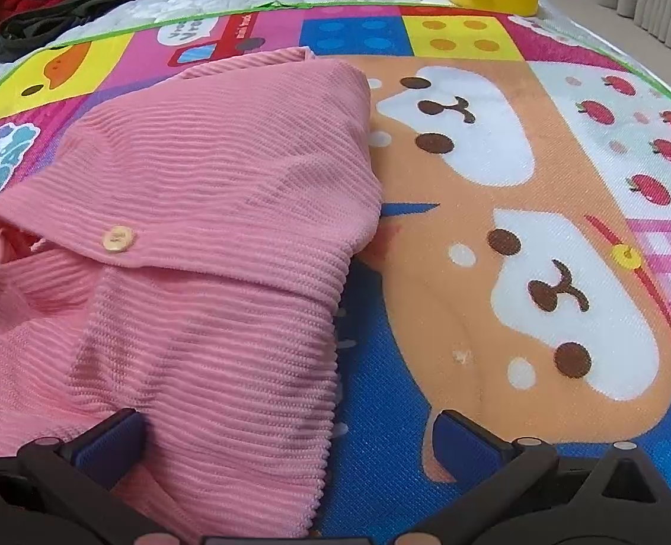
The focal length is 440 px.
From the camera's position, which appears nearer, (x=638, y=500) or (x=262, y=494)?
(x=638, y=500)

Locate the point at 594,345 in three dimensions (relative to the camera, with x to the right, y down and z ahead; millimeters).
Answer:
(109, 27, 159)

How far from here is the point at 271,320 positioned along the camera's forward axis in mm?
131

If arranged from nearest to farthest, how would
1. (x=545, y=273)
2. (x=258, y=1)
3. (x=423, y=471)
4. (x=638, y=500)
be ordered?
(x=638, y=500) < (x=423, y=471) < (x=545, y=273) < (x=258, y=1)

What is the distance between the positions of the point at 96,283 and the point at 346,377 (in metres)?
0.10

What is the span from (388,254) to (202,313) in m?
0.09

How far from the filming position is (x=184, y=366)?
127mm

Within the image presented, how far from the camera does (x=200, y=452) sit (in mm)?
112

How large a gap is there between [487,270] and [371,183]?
2.48 inches

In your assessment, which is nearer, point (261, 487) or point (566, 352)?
point (261, 487)

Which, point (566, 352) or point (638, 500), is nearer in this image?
point (638, 500)

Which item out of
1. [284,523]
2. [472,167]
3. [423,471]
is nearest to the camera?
[284,523]

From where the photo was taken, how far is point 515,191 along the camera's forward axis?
22.1 cm

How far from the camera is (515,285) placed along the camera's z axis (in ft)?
0.59

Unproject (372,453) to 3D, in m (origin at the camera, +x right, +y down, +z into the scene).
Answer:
(0.013, 0.060, 0.138)

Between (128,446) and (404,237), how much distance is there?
14.6cm

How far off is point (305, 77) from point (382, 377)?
13.9 centimetres

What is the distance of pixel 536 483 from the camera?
0.07 metres

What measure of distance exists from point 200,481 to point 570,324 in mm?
153

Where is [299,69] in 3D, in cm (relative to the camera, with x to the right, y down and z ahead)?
(-1.5, -10.0, 19.9)

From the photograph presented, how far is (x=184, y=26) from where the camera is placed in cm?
42.1

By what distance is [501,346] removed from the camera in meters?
0.16

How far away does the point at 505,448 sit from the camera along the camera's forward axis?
91 millimetres
